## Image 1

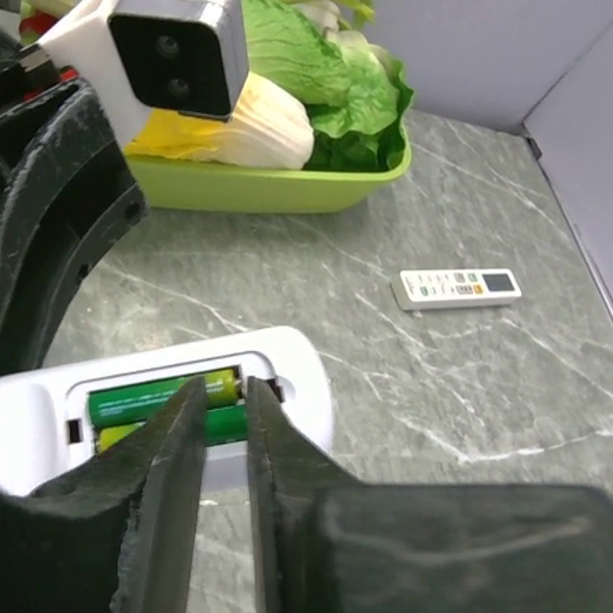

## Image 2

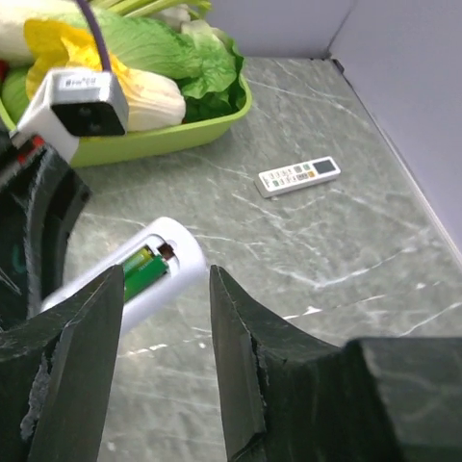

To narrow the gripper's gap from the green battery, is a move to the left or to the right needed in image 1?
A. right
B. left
B.
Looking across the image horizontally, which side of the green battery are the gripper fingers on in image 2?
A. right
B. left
A.
